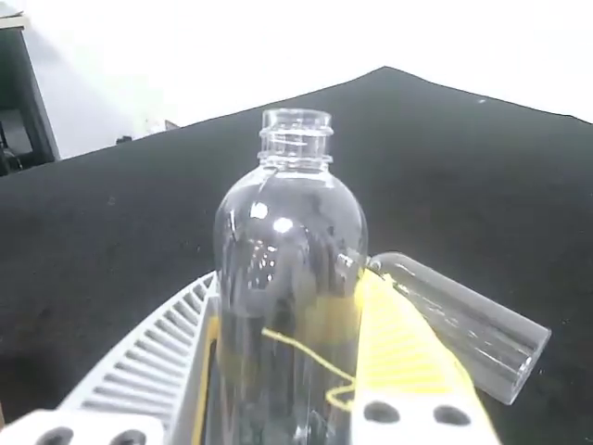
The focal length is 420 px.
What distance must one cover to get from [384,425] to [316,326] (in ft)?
0.12

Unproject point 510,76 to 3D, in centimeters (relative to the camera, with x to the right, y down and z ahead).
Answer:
(37.5, -23.5, 70.7)

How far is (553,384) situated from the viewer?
0.23m

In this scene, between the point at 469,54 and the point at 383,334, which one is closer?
the point at 383,334

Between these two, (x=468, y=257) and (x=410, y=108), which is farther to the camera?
(x=410, y=108)

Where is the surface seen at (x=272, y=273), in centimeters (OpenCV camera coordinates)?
(-0.3, 1.4, 10.5)

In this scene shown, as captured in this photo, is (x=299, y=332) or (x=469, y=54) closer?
(x=299, y=332)

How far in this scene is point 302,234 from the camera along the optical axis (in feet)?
0.35

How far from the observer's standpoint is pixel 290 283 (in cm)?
10.5

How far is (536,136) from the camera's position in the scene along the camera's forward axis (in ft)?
1.78

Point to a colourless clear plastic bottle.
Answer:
[291, 184]

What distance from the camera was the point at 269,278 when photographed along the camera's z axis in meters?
0.11

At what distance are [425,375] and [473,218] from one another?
1.032 feet

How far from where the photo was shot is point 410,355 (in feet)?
0.30

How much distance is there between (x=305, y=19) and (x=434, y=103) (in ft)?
1.07

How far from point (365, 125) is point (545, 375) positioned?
0.41 meters

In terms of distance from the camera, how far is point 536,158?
47.9cm

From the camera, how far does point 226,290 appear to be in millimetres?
110
